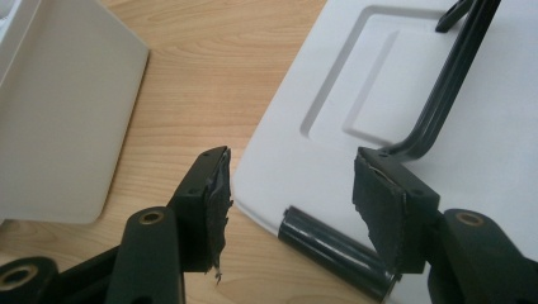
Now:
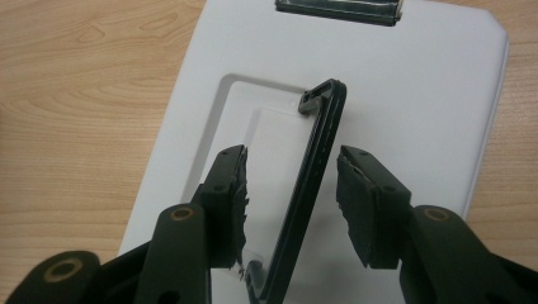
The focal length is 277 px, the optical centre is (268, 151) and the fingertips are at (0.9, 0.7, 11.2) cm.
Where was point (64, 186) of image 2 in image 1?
[194, 108]
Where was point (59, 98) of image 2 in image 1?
[202, 43]
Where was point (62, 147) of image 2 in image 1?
[198, 79]
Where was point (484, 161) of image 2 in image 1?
out of view
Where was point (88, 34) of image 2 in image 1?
out of view
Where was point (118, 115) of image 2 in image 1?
[252, 54]
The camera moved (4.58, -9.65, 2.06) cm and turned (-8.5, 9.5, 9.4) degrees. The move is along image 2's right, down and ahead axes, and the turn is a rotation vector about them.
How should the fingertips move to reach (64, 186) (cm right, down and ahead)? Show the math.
In image 1: (194, 108)
Lens distortion: small
With the camera's turn undone = (194, 108) rotated by (8.5, -9.5, -9.4) degrees = (128, 79)
Shift in y = 79 - 186 = -107 px
Pixels from centre = 79 - 151 = -72 px
Depth = (focal length * move down - pixels from centre * move ahead) / shift = (277 * (-9.65) - (-72) * 2.06) / (-107) = (-2673.05 - (-148.32)) / (-107) = -2524.73 / (-107) = 23.6 cm
Right of the camera: about -17.6 cm
Down from the camera: about 3.0 cm
Offset = (right, down, depth) - fingertips = (-17.6, 3.0, 23.6) - (0.9, 0.7, 11.2) = (-18.5, 2.3, 12.4) cm
Between the fingers? no
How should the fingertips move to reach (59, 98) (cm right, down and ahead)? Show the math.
In image 1: (202, 43)
Lens distortion: small
With the camera's turn undone = (202, 43) rotated by (8.5, -9.5, -9.4) degrees = (121, 2)
Shift in y = 2 - 98 = -96 px
Pixels from centre = 2 - 151 = -149 px
Depth = (focal length * move down - pixels from centre * move ahead) / shift = (277 * (-9.65) - (-149) * 2.06) / (-96) = (-2673.05 - (-306.94)) / (-96) = -2366.11 / (-96) = 24.6 cm
Right of the camera: about -18.8 cm
Down from the camera: about -4.8 cm
Offset = (right, down, depth) - fingertips = (-18.8, -4.8, 24.6) - (0.9, 0.7, 11.2) = (-19.7, -5.5, 13.4) cm
Between the fingers? no
